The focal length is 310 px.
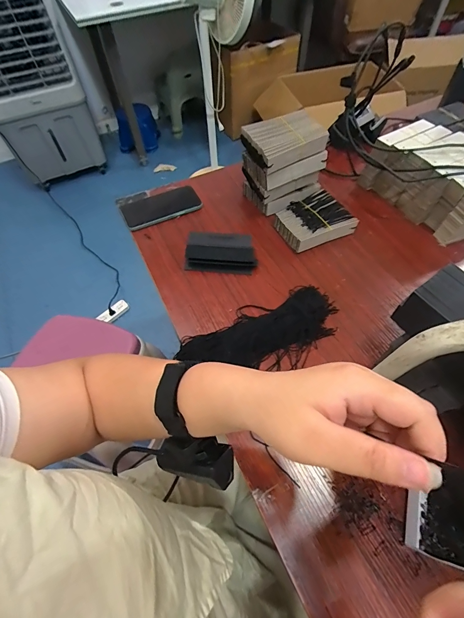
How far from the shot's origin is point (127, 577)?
0.189 m

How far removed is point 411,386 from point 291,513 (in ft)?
0.715

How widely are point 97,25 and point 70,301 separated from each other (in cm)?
137.3

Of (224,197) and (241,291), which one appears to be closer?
(241,291)

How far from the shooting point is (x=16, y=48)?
1453mm

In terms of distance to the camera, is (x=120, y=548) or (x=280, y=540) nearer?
(x=120, y=548)

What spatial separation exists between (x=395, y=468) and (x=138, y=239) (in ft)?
1.922

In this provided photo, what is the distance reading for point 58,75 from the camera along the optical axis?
1564 millimetres

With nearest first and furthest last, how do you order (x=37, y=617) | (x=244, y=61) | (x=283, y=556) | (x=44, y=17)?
(x=37, y=617)
(x=283, y=556)
(x=44, y=17)
(x=244, y=61)

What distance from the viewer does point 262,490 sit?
0.382m

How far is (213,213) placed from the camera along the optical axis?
2.171 feet

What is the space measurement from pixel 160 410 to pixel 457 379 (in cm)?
33.4

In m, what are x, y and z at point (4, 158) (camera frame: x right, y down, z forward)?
(-1.606, -1.062, 2.183)

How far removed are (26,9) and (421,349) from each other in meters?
1.989

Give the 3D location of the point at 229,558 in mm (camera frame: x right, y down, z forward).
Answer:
(-2, 236, 293)

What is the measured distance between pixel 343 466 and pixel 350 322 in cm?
37.6

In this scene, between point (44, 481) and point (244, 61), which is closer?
point (44, 481)

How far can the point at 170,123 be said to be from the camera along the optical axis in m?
2.204

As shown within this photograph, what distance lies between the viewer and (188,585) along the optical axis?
0.712 feet

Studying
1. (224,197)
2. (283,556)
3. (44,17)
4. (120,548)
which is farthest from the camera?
(44,17)

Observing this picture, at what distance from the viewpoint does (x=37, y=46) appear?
1472 millimetres

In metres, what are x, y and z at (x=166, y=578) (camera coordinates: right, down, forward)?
(-0.044, 0.180, 0.207)

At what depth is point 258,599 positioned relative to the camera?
0.425 m
